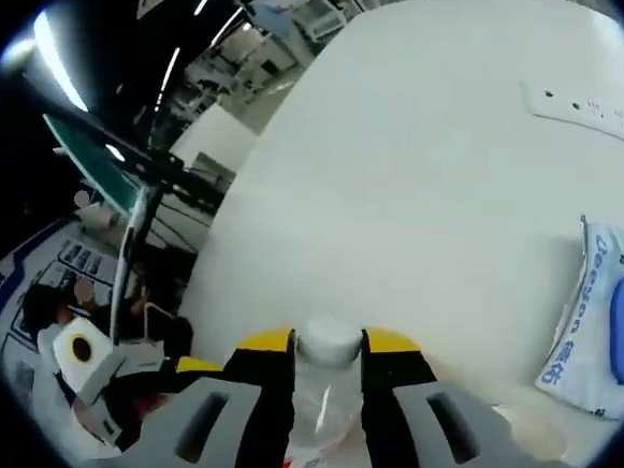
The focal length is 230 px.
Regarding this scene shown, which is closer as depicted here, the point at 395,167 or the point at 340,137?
the point at 395,167

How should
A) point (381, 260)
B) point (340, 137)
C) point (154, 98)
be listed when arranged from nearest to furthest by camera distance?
point (381, 260) < point (340, 137) < point (154, 98)

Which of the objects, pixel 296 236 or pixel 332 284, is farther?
pixel 296 236

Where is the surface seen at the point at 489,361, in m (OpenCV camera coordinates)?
(0.107, 0.080, 0.091)

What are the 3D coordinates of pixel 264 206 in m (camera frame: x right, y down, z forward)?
(-0.065, -0.037, 0.307)

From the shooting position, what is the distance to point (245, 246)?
30.0 centimetres

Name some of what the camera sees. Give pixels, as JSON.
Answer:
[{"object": "white power strip", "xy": [590, 116]}]

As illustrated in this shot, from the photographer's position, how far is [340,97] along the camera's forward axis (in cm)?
30.2

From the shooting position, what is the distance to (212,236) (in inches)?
15.23

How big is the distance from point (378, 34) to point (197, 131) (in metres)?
1.56

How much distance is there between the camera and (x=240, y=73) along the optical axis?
3407 millimetres

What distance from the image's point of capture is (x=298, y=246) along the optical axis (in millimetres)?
235

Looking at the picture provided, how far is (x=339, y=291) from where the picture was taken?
18.3cm

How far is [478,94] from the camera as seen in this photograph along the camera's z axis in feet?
0.50

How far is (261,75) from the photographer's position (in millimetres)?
3509

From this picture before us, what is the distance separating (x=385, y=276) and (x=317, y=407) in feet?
0.41

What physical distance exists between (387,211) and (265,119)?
9.504 feet

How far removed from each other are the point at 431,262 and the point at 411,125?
0.14 meters
